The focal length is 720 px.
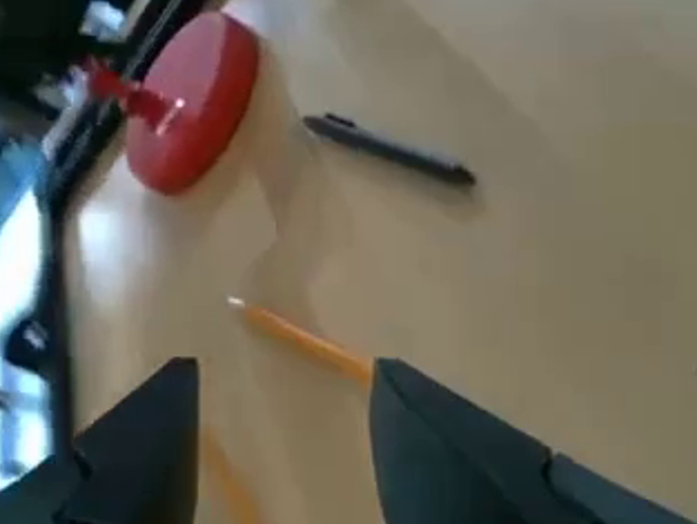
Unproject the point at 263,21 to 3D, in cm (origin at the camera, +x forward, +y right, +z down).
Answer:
(55.9, -6.7, -18.7)

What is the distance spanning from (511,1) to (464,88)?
47 mm

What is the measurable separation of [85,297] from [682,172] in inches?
19.68

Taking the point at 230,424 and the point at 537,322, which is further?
the point at 230,424

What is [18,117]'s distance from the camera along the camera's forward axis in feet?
6.561

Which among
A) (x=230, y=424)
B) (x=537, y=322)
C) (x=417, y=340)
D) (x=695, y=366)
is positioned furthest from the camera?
(x=230, y=424)

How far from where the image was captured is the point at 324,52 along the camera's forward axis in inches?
18.92

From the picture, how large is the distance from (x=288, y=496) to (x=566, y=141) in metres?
0.210

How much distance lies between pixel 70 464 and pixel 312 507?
296 millimetres

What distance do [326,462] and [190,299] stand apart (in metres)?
0.188

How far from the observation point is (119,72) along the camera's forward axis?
2.386 ft

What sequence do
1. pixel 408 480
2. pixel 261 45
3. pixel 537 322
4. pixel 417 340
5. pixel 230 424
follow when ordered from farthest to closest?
pixel 261 45 > pixel 230 424 > pixel 417 340 > pixel 537 322 > pixel 408 480

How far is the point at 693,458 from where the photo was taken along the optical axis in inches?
9.68

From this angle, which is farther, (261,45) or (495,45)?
(261,45)

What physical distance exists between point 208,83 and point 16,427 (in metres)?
2.851

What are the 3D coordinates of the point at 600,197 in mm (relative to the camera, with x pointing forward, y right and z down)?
(302, 96, -25)

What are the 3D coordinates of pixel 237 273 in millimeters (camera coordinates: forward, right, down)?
(464, -73, 7)

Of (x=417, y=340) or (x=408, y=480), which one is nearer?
(x=408, y=480)

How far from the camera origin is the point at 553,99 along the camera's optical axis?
33.5 centimetres

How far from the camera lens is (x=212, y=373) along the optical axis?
442 millimetres

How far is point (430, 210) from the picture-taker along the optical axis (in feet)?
1.189

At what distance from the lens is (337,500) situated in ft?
1.108

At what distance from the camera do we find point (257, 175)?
488 millimetres
